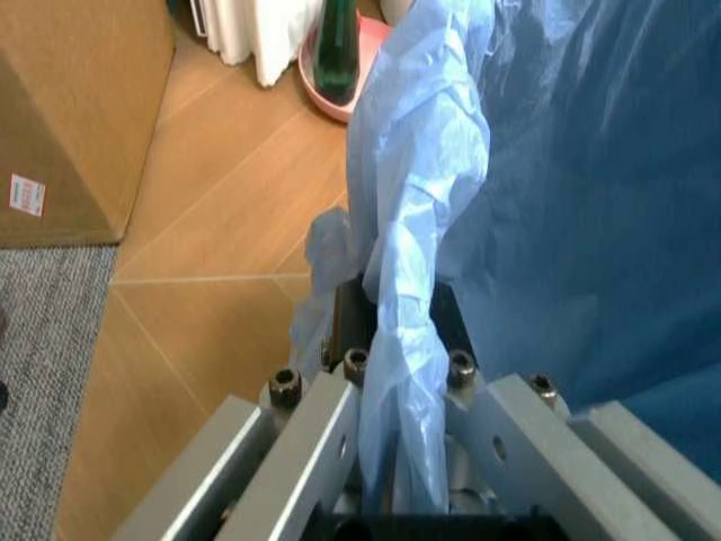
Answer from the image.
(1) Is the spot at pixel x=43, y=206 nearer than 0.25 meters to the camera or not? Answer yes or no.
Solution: no
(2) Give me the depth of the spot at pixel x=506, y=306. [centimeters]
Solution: That's 25.0 centimeters.
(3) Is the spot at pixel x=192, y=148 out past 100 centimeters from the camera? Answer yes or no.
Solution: no
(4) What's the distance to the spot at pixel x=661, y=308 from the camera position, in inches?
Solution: 7.8 inches.
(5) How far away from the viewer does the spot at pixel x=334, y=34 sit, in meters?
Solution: 0.552 meters from the camera.
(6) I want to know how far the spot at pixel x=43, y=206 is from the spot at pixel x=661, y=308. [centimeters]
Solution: ~57.7 centimeters
